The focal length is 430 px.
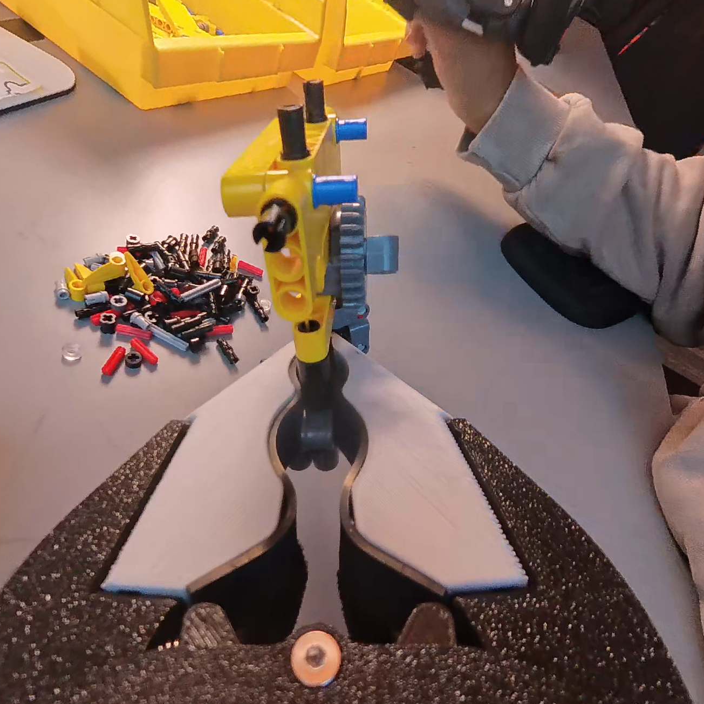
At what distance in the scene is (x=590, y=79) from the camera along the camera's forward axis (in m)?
0.844

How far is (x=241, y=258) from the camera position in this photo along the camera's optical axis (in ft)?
0.920

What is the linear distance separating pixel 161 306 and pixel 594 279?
1.225ft

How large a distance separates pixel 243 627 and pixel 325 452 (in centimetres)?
5.2

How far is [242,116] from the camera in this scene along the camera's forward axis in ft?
1.296

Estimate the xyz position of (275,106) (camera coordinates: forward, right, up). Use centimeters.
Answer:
(43.1, -7.6, 23.1)

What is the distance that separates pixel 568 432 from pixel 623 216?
0.207 m

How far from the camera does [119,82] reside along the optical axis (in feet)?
1.094

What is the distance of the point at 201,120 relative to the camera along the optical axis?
36.5 centimetres

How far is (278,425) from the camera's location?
0.095 metres

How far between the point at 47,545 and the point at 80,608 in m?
0.018

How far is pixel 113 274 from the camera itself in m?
0.218

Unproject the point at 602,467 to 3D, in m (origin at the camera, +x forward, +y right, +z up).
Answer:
(0.287, 0.161, -0.077)

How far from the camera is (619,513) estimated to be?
0.266m

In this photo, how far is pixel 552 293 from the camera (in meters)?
0.390

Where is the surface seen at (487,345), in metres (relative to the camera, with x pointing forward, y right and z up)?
(0.323, 0.097, 0.002)
